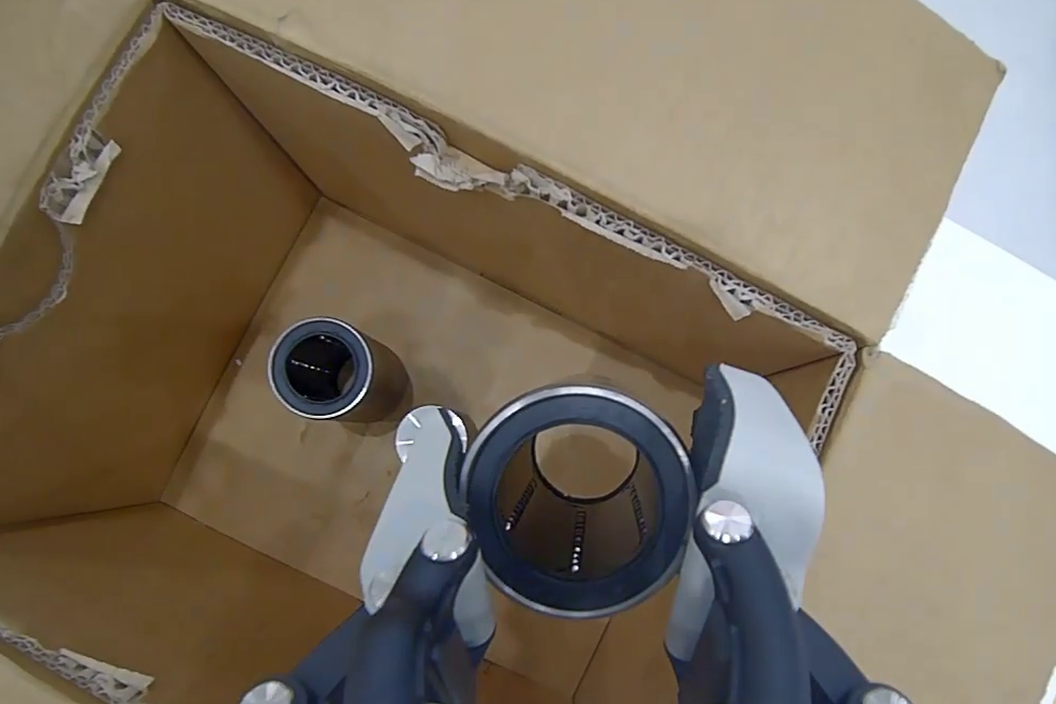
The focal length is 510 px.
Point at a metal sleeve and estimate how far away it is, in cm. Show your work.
Pixel: (583, 587)
Edges: (580, 386), (580, 617)
Size in pixels = 617 - 386 = 231 px
Real size: about 4.9 cm
Distance = focal length * real size / size in pixels = 510 * 4.9 / 231 = 10.8 cm
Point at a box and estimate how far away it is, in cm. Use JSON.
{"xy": [595, 4], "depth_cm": 17.5}
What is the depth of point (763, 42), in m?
0.178
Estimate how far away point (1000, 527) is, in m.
0.190
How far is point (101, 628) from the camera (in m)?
0.180
